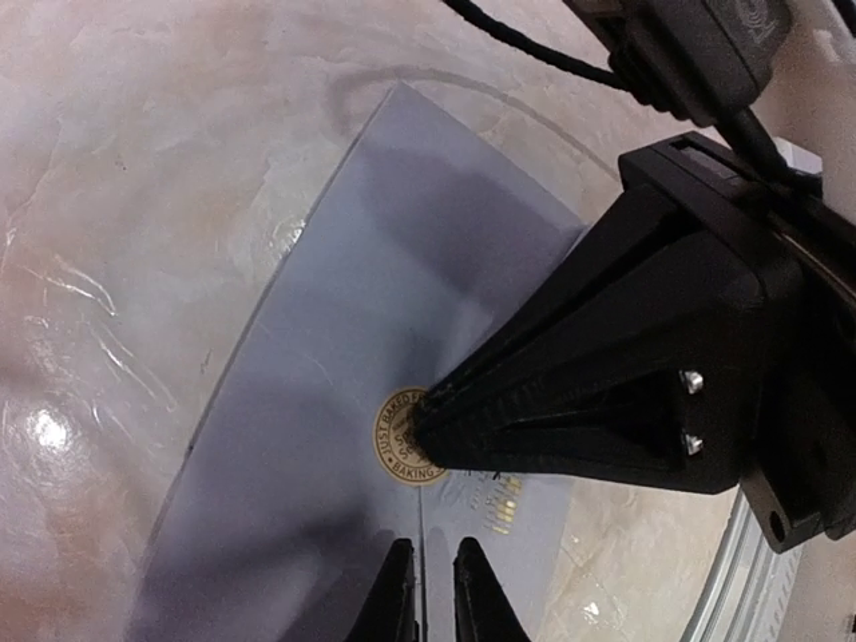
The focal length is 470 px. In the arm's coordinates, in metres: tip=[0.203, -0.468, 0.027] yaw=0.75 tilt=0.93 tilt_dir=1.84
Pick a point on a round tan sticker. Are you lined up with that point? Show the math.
Round tan sticker: at (399, 455)
Going straight down, the gripper lands at: (394, 546)
Error right in the image: about 0.001 m
Error up in the image: about 0.023 m
Image right, in the arm's axes = (cos(yaw), sin(yaw)) = (cos(0.75), sin(0.75)) = (0.732, 0.682)
Image up, in the arm's axes = (-sin(yaw), cos(yaw)) = (-0.682, 0.732)
Move = error right * image right + error up * image up = 0.001 * (0.732, 0.682) + 0.023 * (-0.682, 0.732) = (-0.015, 0.018) m
Goal = tip + move = (0.203, -0.468) + (-0.015, 0.018) = (0.188, -0.450) m
Distance to move = sqrt((-0.015)^2 + 0.018^2) = 0.023 m
Lined up (within 0.02 m)? 0.023 >= 0.02, so no
